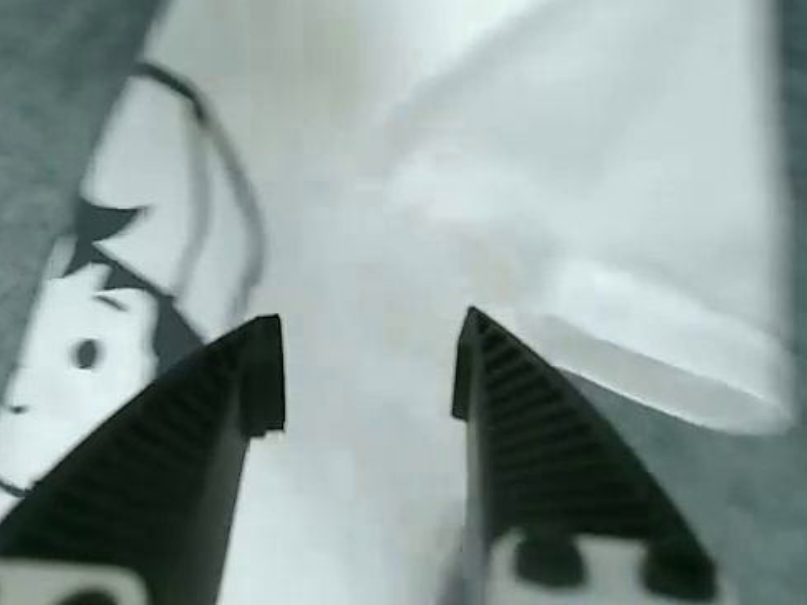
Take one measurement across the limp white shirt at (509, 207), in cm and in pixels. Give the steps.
Actual size: about 19.7 cm
Opposite edges: (83, 207), (787, 207)
Size in the image = 787 - 83 = 704 px
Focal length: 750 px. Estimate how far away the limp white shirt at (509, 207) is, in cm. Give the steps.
Depth = focal length * actual size / size in the image = 750 * 19.7 / 704 = 21.0 cm
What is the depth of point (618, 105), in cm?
20.1
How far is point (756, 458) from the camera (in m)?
0.21
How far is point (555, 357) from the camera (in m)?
0.21
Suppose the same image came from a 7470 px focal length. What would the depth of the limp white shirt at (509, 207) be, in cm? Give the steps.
Depth = focal length * actual size / size in the image = 7470 * 19.7 / 704 = 209.0 cm
